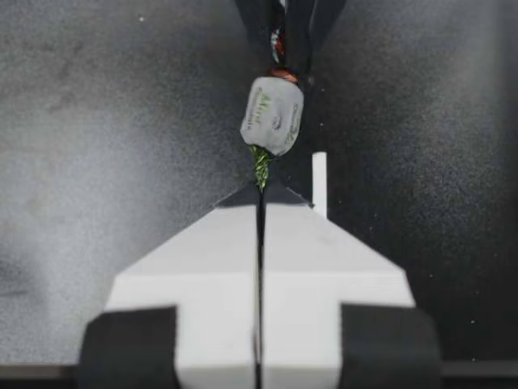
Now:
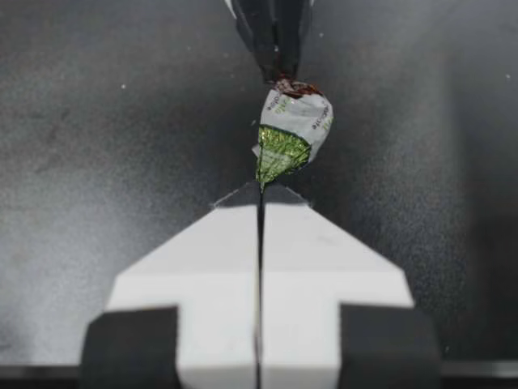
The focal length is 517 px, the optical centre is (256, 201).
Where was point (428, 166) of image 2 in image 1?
[470, 127]
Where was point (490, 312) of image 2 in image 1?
out of view
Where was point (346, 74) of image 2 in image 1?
[388, 18]
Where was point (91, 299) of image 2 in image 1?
[108, 250]
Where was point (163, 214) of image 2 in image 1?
[183, 164]
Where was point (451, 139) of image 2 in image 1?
[497, 99]
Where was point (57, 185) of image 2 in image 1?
[70, 126]
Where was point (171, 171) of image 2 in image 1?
[192, 118]
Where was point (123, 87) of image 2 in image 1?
[141, 19]
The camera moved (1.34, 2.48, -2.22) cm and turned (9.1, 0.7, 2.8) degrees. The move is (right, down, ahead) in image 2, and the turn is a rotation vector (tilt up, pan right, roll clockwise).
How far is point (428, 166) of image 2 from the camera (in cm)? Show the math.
Match in image 1: (470, 127)
Lens distortion: small
Without the rotation = (470, 127) rotated by (-9.1, -0.7, -2.8) degrees = (458, 200)
Disparity in y = 200 - 166 = 34 px
Pixels from centre = 200 - 201 = -1 px
Depth = (focal length · move down - pixels from centre · move ahead) / disparity = (517 · 2.48 - (-1) · (-2.22)) / 34 = (1282.16 - 2.22) / 34 = 1279.94 / 34 = 37.6 cm
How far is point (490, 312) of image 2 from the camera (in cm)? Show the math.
Match in image 1: out of view, so can't triangulate
Estimated depth ≈ 33.8 cm
